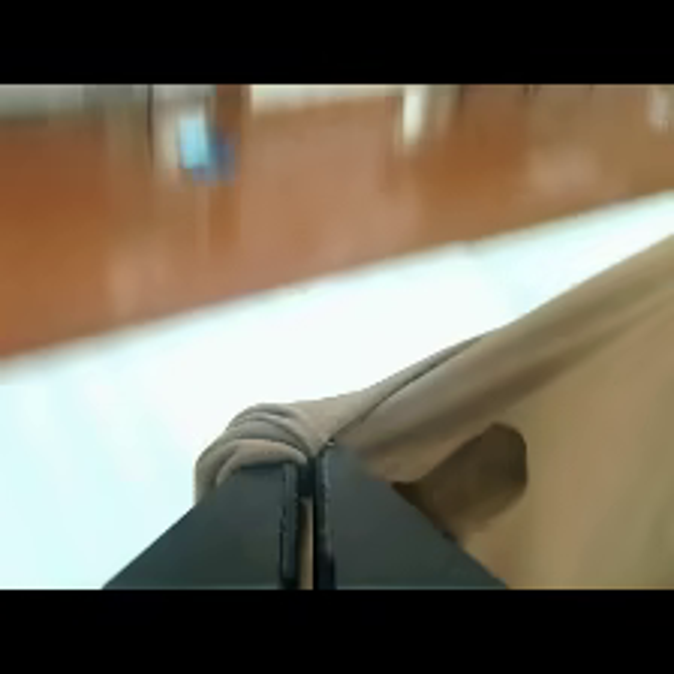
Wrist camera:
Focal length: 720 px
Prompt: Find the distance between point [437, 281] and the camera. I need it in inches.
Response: 44 in

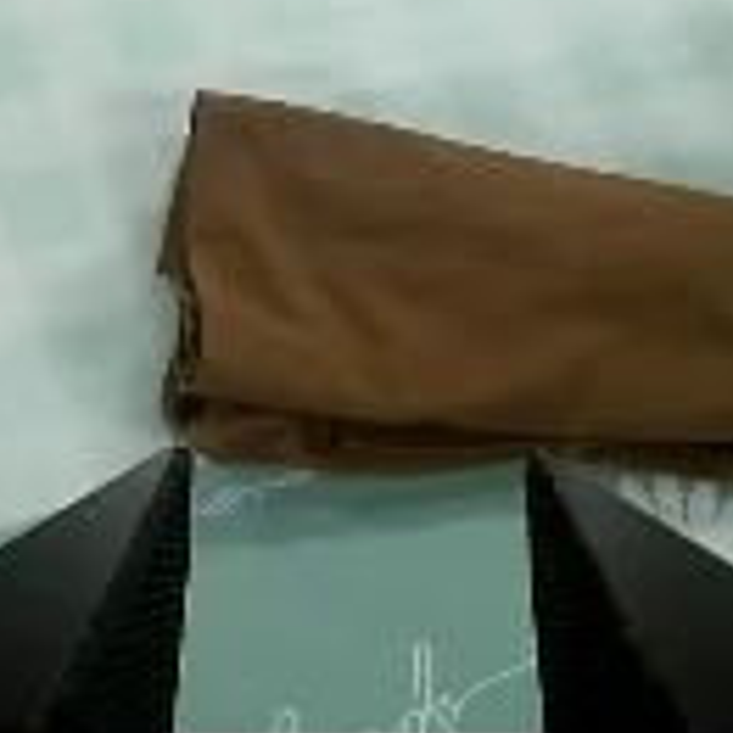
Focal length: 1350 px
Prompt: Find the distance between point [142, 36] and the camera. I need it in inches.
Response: 26 in

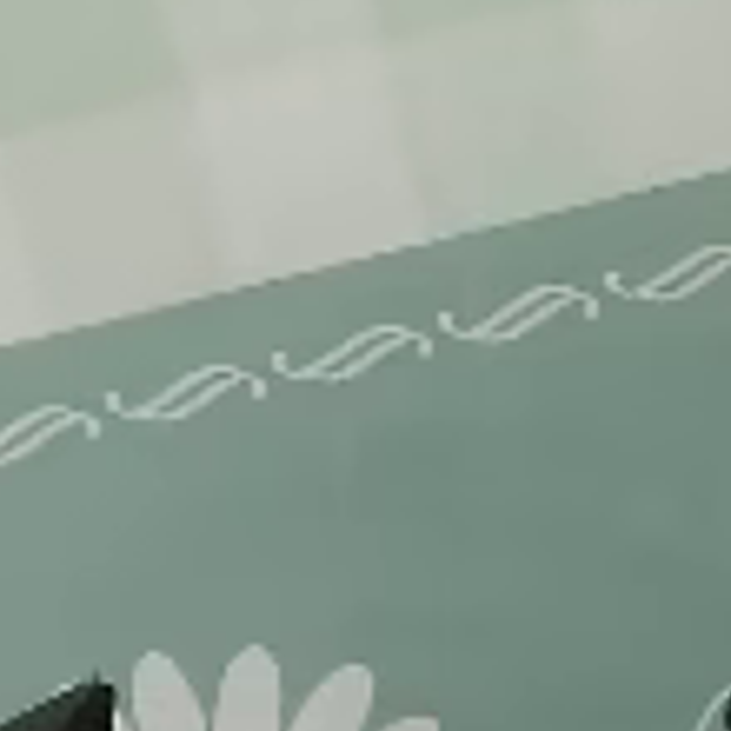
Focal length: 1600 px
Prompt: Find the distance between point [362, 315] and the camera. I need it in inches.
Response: 13 in

